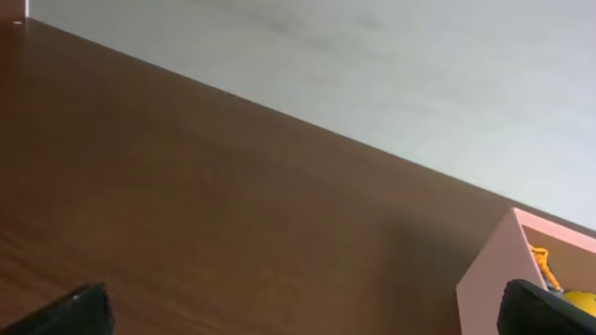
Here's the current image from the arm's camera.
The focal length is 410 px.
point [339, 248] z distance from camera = 15.8 inches
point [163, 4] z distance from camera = 24.0 inches
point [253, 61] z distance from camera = 24.3 inches
